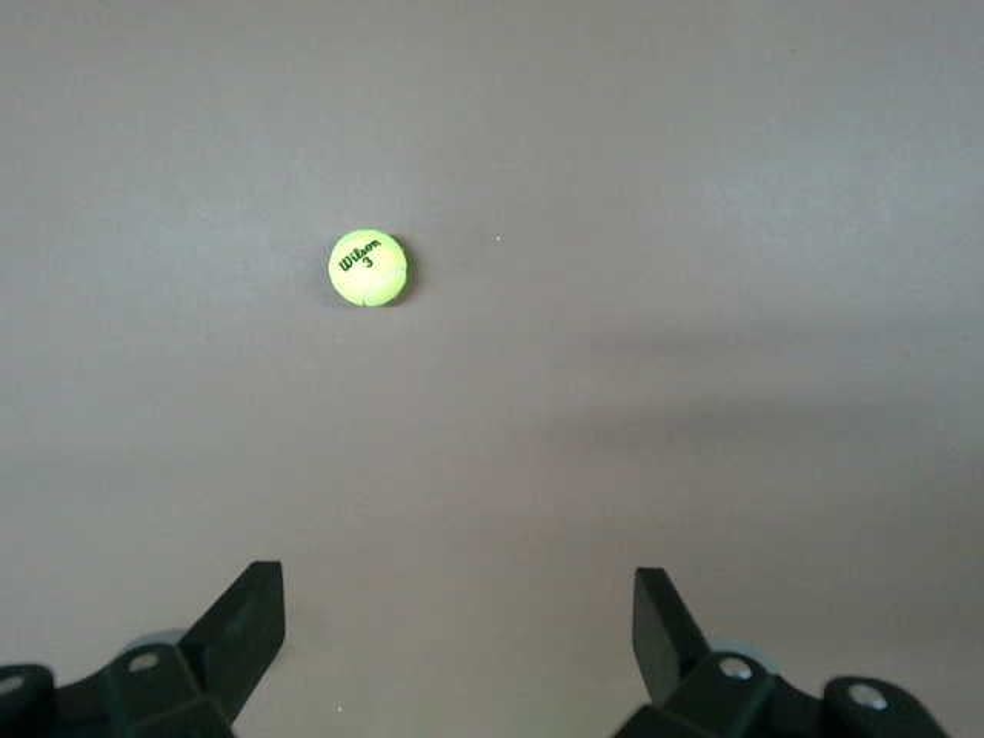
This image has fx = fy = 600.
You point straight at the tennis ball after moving 4.1 in left and 5.0 in up.
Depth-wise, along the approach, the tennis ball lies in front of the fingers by 14.4 in.
